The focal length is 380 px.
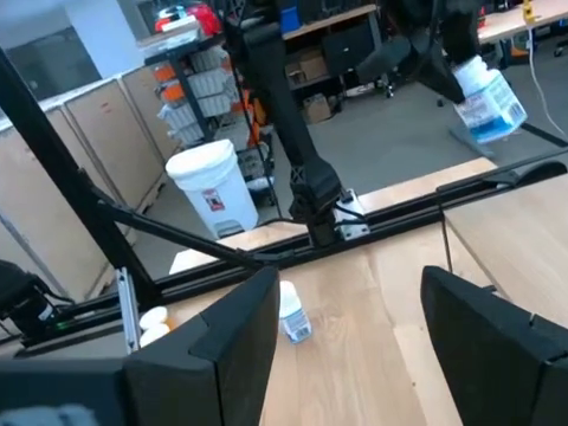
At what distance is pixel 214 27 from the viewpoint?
2.987 meters

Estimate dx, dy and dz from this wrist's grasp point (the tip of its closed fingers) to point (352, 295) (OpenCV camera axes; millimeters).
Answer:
(90, 112, 493)

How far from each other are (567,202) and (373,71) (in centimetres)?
25.9

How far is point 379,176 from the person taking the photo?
263.4 cm

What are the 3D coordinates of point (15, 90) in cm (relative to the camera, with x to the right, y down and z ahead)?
(-37.5, -17.2, 56.3)

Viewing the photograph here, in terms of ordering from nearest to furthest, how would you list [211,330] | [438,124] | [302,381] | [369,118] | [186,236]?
[211,330] → [302,381] → [186,236] → [438,124] → [369,118]

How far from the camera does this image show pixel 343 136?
140.95 inches

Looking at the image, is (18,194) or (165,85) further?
(165,85)

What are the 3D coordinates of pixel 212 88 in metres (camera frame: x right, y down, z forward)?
(-0.471, -0.833, 2.593)

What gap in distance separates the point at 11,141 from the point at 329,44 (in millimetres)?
2927

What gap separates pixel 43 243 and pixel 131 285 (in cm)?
188.1

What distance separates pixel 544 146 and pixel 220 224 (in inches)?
83.83

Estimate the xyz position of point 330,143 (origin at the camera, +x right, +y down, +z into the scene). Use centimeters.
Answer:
(44.2, -64.4, 354.6)

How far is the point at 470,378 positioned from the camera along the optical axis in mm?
76

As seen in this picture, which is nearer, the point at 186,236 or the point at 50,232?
the point at 186,236

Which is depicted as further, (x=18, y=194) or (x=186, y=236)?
(x=18, y=194)

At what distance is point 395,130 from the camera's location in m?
3.263

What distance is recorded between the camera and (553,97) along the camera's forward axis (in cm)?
276.8

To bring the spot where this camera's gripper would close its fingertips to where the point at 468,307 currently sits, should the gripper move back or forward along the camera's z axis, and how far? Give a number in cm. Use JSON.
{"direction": "back", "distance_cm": 3.2}

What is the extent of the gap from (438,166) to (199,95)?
1.660m

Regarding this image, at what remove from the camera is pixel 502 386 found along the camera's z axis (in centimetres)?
6.5

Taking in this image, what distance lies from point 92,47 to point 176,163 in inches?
91.50

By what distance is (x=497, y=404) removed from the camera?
0.218ft

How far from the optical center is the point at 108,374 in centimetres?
3.6

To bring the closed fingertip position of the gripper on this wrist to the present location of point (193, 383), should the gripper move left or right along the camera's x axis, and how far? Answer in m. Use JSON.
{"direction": "left", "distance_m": 0.031}

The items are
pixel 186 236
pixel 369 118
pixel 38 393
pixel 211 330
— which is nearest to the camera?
pixel 38 393

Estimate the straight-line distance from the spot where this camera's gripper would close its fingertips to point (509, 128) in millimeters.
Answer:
360
